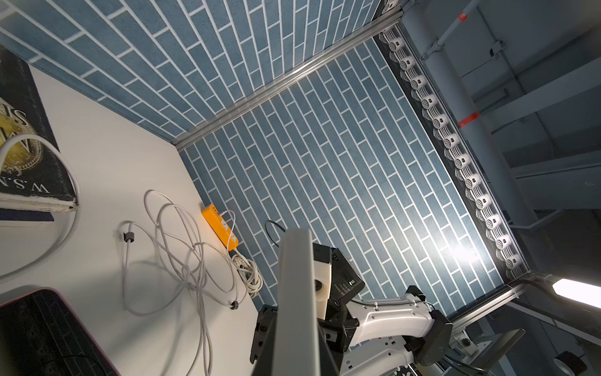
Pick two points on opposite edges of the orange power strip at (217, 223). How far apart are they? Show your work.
True span ~ 15.9 cm
Edge pixels: (206, 207), (235, 248)
Span in pixels = sqrt((235 - 206)**2 + (248 - 207)**2) = 50 px
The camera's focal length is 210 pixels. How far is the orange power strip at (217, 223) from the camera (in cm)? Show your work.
Depth = focal length * true span / span in pixels = 210 * 15.9 / 50 = 66.8 cm
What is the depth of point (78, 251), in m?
0.26
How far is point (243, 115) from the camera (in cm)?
77.7
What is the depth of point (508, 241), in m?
0.77
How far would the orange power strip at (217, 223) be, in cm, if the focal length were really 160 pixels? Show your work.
Depth = focal length * true span / span in pixels = 160 * 15.9 / 50 = 50.9 cm
